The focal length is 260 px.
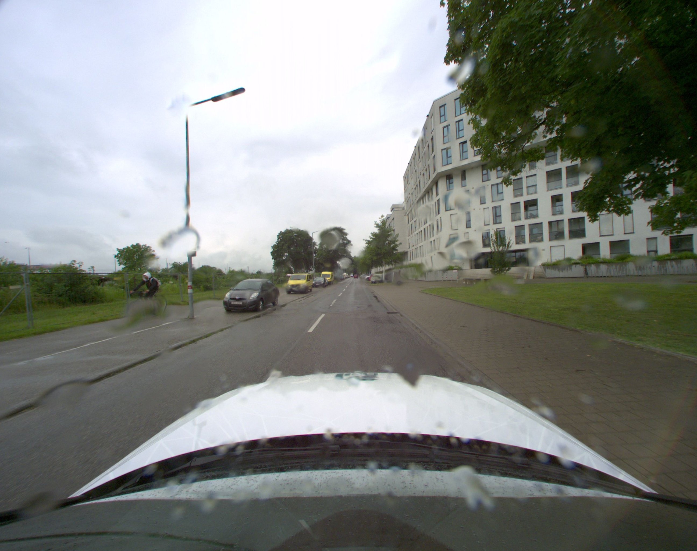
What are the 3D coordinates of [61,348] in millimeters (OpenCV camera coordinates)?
(-6888, 1726, 6157)

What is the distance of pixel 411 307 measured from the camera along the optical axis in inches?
427

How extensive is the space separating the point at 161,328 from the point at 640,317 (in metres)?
12.9

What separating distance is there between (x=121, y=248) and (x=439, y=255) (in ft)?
285

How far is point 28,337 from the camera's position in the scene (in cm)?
740

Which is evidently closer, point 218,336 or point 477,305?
point 218,336

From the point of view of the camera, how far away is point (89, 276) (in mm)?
17623

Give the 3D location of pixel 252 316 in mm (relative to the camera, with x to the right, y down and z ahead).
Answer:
(-4134, 1703, 10630)

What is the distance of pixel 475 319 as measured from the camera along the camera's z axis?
7.42 metres

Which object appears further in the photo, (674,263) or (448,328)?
(674,263)

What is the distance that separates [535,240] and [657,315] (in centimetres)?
2941

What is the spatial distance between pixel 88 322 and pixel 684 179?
16.0m

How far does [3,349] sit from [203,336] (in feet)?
13.7

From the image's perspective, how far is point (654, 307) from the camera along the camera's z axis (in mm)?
7334

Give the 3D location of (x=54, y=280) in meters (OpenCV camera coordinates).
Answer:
(-18.88, 0.38, 16.49)

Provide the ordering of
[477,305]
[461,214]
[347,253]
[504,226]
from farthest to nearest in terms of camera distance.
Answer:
1. [347,253]
2. [461,214]
3. [504,226]
4. [477,305]

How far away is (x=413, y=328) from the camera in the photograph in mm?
7080

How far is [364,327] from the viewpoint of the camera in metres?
7.10

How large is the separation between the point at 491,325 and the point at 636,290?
368 inches

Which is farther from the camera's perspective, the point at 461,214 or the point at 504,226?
the point at 461,214

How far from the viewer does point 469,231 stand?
1432 inches

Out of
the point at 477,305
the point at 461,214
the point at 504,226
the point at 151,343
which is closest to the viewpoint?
the point at 151,343

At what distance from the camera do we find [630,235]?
26108mm
